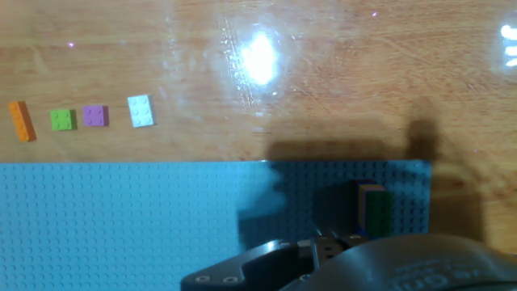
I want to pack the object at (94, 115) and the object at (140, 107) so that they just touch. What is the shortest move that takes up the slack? 2.0 cm
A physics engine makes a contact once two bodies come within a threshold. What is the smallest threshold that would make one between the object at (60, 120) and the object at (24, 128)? 1.9 cm
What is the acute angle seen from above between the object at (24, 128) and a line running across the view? 75°
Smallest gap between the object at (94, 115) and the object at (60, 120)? 0.9 cm
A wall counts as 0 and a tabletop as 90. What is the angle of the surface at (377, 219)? 60°
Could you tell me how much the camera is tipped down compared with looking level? 83°
